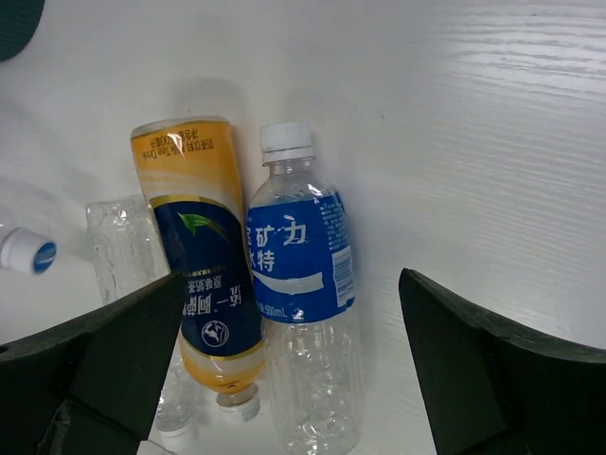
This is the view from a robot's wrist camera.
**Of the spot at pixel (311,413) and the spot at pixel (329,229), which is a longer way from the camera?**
The spot at pixel (311,413)

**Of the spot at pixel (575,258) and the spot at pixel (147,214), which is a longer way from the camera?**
The spot at pixel (147,214)

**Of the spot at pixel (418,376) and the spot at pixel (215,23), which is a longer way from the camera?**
The spot at pixel (215,23)

